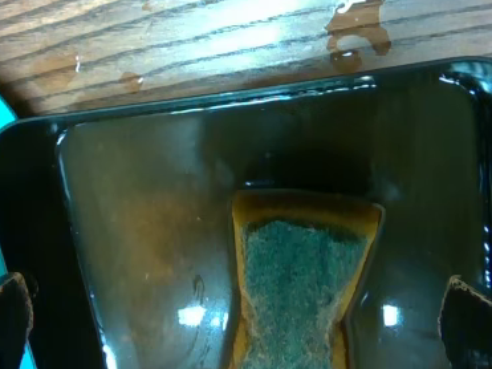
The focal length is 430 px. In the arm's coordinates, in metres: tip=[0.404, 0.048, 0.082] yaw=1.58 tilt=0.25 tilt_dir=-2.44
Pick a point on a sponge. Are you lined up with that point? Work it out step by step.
Sponge: at (304, 268)
Spot straight below the gripper: (267, 177)
Error right in the picture: about 0.016 m
Error up in the picture: about -0.023 m
Picture right, in the arm's axes = (cos(yaw), sin(yaw)) = (cos(1.58), sin(1.58)) = (-0.009, 1.000)
Picture up, in the arm's axes = (-sin(yaw), cos(yaw)) = (-1.000, -0.009)
Move = error right * picture right + error up * picture up = 0.016 * (-0.009, 1.000) + (-0.023) * (-1.000, -0.009) = (0.023, 0.016) m
Goal = tip + move = (0.404, 0.048) + (0.023, 0.016) = (0.427, 0.064) m
Length of the move = sqrt(0.023^2 + 0.016^2) = 0.028 m
Lined up (within 0.02 m)? 0.028 >= 0.02, so no
